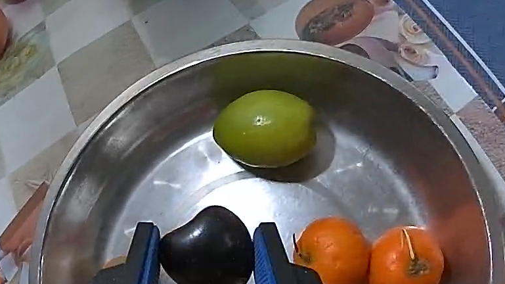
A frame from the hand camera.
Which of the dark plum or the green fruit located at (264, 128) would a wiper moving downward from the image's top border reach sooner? the green fruit
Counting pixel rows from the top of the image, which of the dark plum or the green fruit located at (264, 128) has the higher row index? the dark plum
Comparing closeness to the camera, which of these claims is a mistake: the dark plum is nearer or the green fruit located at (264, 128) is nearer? the green fruit is nearer
